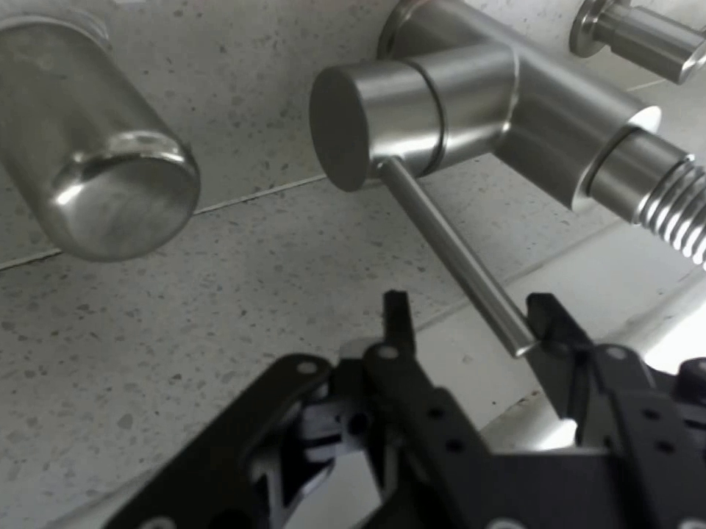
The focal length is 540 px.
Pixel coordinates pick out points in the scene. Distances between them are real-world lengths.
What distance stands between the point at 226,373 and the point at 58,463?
0.054 metres

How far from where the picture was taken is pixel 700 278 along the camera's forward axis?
0.229 m

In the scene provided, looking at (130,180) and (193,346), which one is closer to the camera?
(130,180)

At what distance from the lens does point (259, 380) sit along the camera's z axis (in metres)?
0.113

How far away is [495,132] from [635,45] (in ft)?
0.597

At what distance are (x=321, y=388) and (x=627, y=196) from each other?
0.457ft

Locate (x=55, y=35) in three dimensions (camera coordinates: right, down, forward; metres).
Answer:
(-0.085, -0.065, 0.157)

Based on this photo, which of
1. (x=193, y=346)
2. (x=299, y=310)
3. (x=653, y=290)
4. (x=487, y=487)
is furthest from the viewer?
(x=653, y=290)

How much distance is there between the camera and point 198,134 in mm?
219

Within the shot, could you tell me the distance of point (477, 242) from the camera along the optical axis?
268 millimetres

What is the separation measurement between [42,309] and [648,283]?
271 millimetres

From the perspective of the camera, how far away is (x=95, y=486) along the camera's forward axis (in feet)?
0.503

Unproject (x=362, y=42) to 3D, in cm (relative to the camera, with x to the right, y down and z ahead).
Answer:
(0.4, -9.9, 24.1)

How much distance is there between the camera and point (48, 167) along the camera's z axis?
13.1cm

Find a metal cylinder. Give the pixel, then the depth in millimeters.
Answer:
(84, 147), 131 millimeters

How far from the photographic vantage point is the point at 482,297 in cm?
15.3

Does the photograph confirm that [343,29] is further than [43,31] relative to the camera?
Yes

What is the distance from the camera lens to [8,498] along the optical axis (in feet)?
0.483
